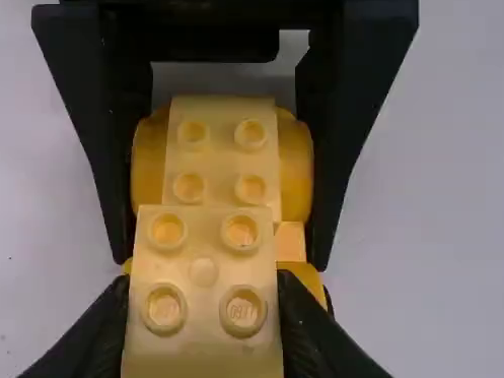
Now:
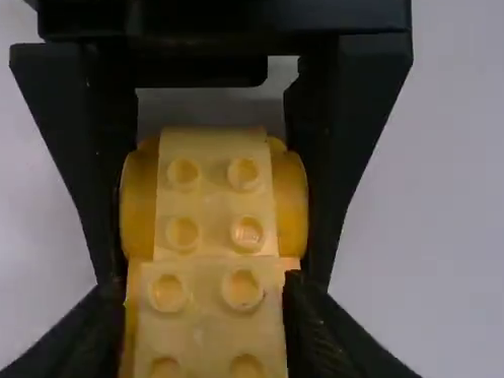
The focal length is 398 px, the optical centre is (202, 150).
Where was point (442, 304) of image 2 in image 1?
[469, 299]
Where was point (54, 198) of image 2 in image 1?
[76, 188]
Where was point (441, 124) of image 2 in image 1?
[467, 117]
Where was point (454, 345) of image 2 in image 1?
[482, 341]
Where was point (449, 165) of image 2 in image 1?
[476, 158]
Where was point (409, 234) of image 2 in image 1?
[434, 227]
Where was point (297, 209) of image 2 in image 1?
moved
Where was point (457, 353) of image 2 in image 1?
[485, 349]
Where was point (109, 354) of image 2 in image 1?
on the gripper
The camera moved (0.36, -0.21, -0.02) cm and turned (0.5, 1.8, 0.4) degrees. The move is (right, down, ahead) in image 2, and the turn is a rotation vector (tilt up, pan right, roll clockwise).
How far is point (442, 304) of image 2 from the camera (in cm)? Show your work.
Same point in image 1: (469, 299)
Lens distortion: small
With the camera's turn undone = (469, 299) rotated by (-0.5, -1.8, -0.4) degrees = (453, 298)
Shift in x = 453 - 442 = 11 px
Pixels from centre = 453 - 202 = 251 px
Depth = (focal length * move right - pixels from centre * move ahead) / shift = (398 * 0.36 - 251 * (-0.02)) / 11 = (143.28 - (-5.02)) / 11 = 148.3 / 11 = 13.5 cm
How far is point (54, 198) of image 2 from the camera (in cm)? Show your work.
Same point in image 1: (76, 188)
Lens distortion: small
With the camera's turn undone = (76, 188) rotated by (-0.5, -1.8, -0.4) degrees = (62, 193)
Shift in x = 62 - 54 = 8 px, too small to triangulate
Depth: about 14.9 cm
